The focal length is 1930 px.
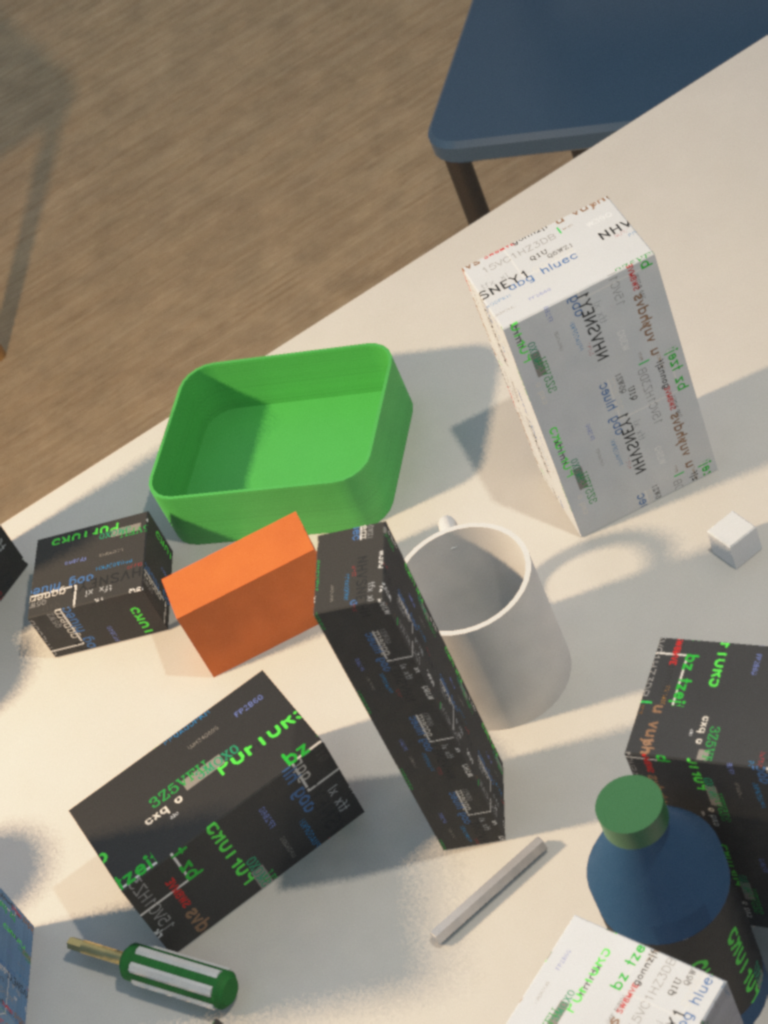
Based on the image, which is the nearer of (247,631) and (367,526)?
(367,526)

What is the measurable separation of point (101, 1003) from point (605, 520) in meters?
0.408

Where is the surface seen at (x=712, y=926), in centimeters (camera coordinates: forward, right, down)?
(86.3, 14.7, 18.5)

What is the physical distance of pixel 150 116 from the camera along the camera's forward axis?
126.27 inches

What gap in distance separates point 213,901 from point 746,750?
34.2 cm

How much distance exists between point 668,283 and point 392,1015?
548mm

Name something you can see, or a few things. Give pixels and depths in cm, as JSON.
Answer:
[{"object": "box", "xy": [217, 811], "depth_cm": 103.1}]

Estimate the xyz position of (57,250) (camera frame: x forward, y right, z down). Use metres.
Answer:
(3.030, -0.513, -0.411)

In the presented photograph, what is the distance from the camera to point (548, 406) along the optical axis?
109.7 centimetres

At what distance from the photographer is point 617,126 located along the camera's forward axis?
6.606ft

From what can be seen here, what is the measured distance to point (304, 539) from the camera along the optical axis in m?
1.163

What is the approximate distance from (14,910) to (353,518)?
1.063 ft

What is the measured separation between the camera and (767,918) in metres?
0.951

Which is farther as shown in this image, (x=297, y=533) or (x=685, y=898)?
(x=297, y=533)

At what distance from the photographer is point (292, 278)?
9.143 feet

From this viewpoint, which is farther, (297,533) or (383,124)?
(383,124)

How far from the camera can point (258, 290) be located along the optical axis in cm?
279.4

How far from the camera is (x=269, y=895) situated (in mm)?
1071
